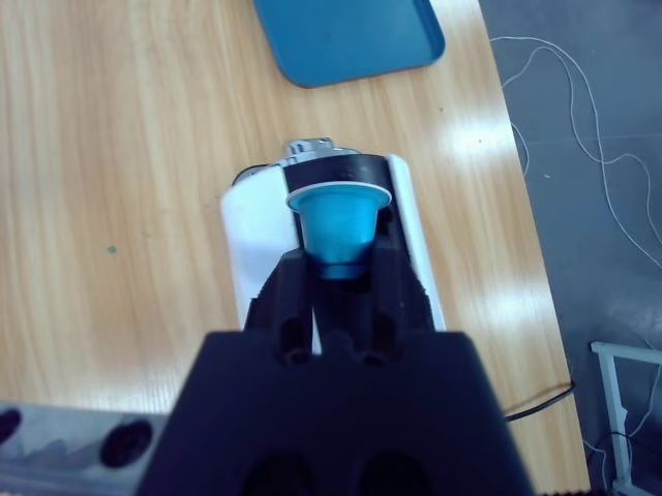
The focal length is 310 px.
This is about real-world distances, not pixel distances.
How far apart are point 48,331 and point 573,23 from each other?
255.4cm

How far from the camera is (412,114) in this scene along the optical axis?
15.79 inches

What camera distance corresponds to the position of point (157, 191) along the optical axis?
30.5cm

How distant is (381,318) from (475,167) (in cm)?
42.0

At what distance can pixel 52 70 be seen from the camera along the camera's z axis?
286mm

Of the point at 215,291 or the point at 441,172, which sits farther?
the point at 441,172

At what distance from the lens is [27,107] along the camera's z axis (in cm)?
27.7

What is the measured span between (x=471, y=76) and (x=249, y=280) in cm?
46.2

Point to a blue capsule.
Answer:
(340, 221)

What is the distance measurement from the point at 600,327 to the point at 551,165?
2.755 feet

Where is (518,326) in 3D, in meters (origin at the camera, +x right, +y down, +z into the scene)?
(0.246, 0.088, 0.419)

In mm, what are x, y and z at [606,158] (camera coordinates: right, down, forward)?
(1455, -563, 1640)

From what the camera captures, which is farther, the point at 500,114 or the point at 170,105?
the point at 500,114

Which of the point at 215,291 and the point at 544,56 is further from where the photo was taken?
the point at 544,56

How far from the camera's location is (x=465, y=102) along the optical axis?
42.8 cm

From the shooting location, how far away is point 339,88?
1.227 ft

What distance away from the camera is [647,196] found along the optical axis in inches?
67.64

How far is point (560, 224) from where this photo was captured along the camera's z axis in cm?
148.7
